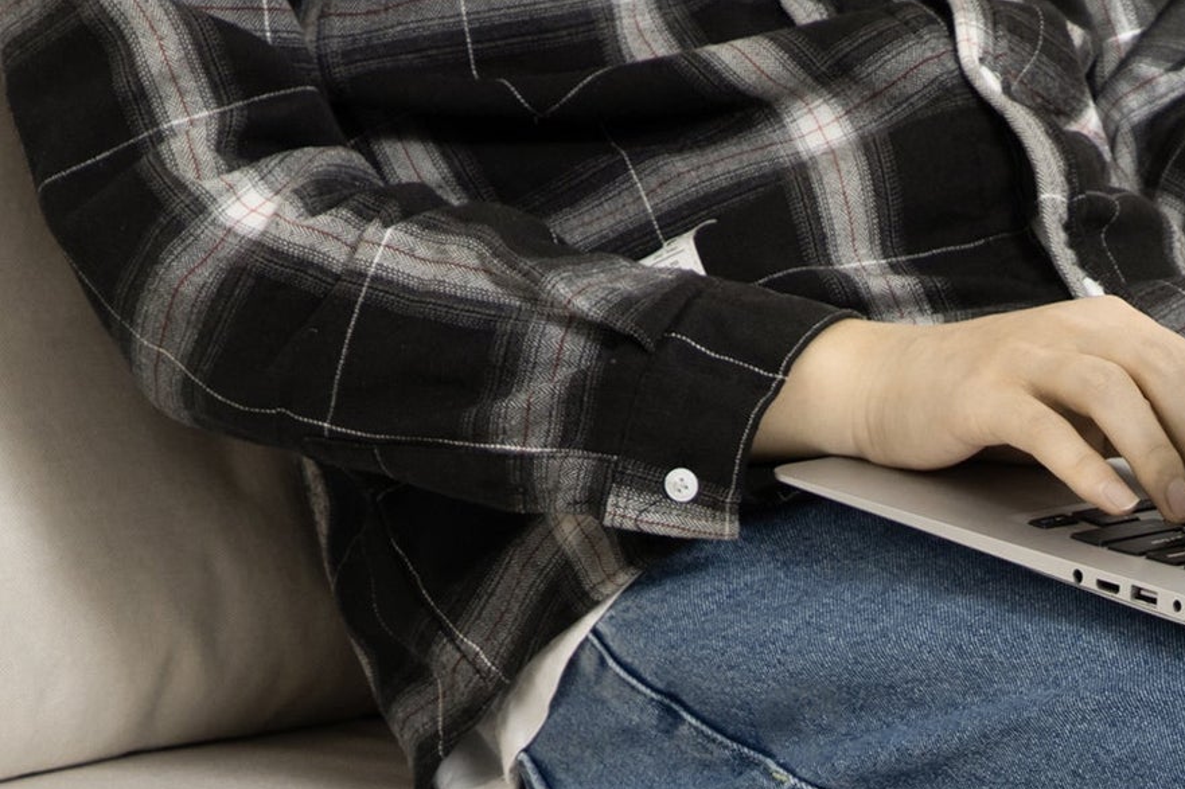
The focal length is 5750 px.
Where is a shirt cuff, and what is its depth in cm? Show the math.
Position in the image: (705, 406)
Endpoints: (644, 531), (766, 285)
Span in the image = sqrt((766 - 644)^2 + (531 - 285)^2) = 275 px
True span: about 9.5 cm
Distance from the camera = focal length * true span / span in the image = 5750 * 9.5 / 275 = 198.6 cm
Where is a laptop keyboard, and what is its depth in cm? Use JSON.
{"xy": [1170, 536], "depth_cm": 199.0}
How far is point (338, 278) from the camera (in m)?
2.030
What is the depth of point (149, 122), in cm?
204.6
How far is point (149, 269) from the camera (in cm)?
205.7
